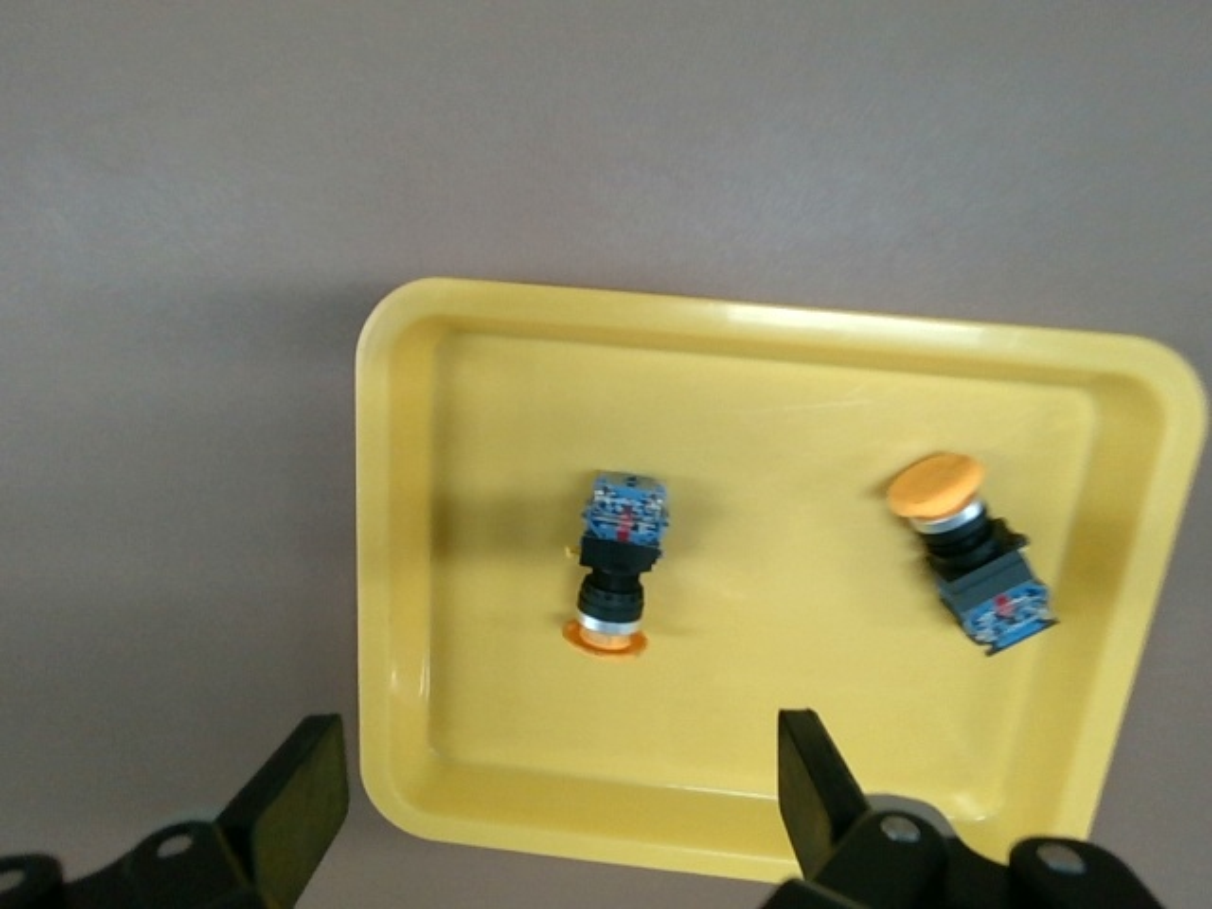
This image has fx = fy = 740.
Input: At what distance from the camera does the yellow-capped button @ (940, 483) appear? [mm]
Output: 294
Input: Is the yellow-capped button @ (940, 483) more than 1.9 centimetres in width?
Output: Yes
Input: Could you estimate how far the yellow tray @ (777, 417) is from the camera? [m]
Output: 0.310
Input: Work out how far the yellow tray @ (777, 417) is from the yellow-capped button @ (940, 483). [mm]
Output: 70
